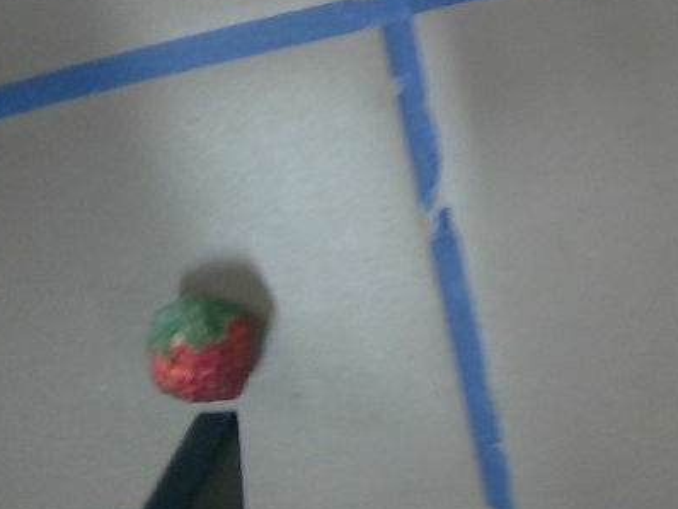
Query: What is the distance that the fingertips are from the red strawberry? [millimetres]
Result: about 111 mm
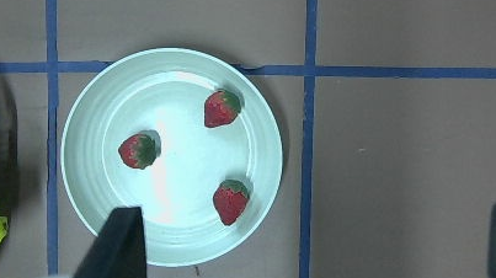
Query: What is the distance that the fingertips are from the red strawberry at column 230, row 197? [millimetres]
Result: about 360 mm
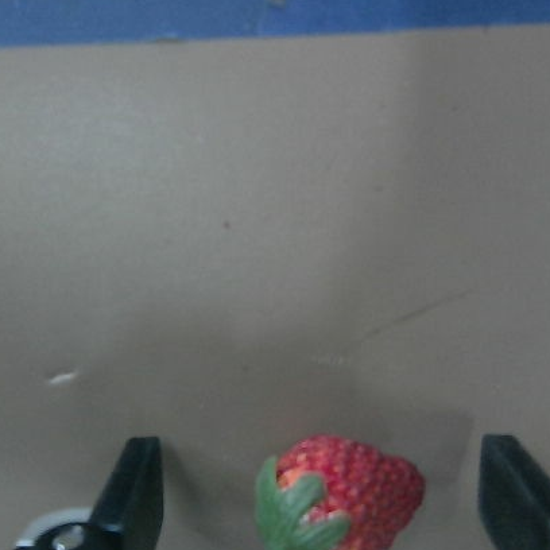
Query: What is the distance that the fingertips are from the red strawberry? [millimetres]
Result: about 25 mm
